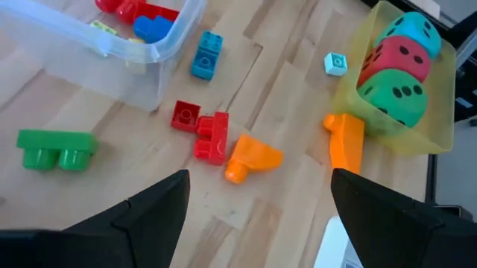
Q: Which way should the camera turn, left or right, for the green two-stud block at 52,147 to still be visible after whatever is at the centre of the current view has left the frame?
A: Left
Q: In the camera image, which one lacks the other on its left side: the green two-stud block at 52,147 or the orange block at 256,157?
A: The green two-stud block
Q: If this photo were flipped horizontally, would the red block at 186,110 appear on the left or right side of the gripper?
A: Right
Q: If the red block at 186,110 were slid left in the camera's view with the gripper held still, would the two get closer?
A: No
